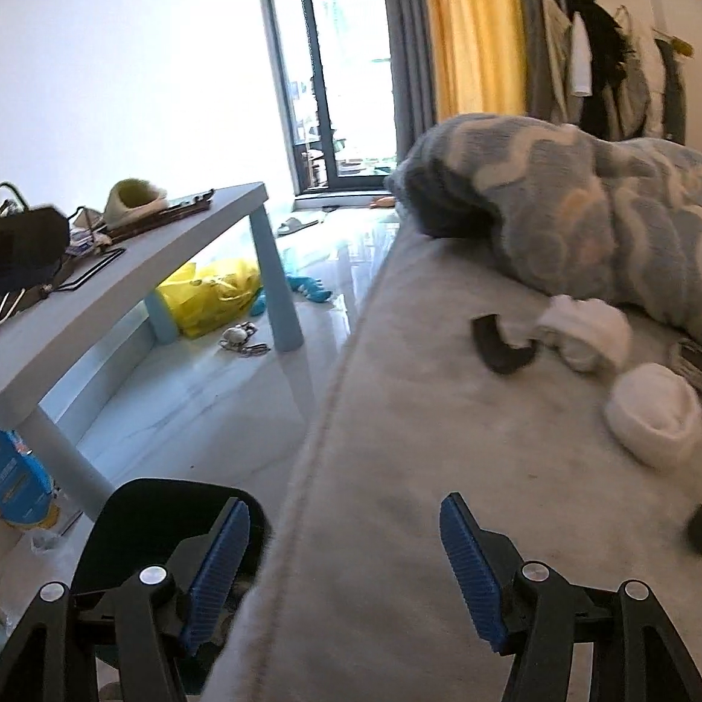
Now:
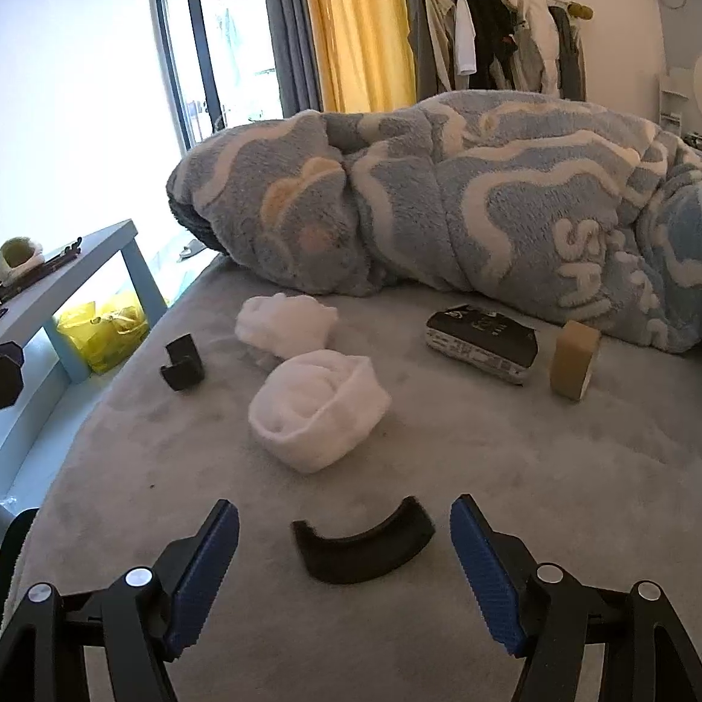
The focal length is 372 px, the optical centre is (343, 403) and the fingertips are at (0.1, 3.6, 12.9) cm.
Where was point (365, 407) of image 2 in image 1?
[699, 418]
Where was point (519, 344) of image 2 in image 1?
out of view
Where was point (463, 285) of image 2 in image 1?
[679, 322]
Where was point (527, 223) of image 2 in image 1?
out of view
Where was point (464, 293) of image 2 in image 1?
[674, 327]
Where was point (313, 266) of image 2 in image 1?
[579, 275]
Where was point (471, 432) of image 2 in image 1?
out of view
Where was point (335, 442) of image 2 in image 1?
[687, 446]
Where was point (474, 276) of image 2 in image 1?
[693, 317]
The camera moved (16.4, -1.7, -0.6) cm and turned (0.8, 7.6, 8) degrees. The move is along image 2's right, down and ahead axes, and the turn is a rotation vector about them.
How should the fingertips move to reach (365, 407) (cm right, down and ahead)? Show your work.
Same point in image 1: (699, 418)
Lens distortion: too large to triangulate
Estimated depth: about 16.1 cm
Right of the camera = (x - centre x) * depth / focal length = (365 - 343) * 16.1 / 372 = 1.0 cm
Down from the camera = (y - centre y) * depth / focal length = (407 - 403) * 16.1 / 372 = 0.2 cm
From the fingertips = (right, down, depth) - fingertips = (1.0, 0.2, 16.1) - (0.1, 3.6, 12.9) = (0.9, -3.4, 3.2) cm
Between the fingers? no
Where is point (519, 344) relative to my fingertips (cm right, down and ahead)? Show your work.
Same point in image 1: out of view, so can't triangulate
Estimated depth: about 21.0 cm
Right of the camera: about 10.9 cm
Down from the camera: about -3.7 cm
From the fingertips = (right, down, depth) - fingertips = (10.9, -3.7, 21.0) - (0.1, 3.6, 12.9) = (10.8, -7.3, 8.1) cm
Between the fingers? no
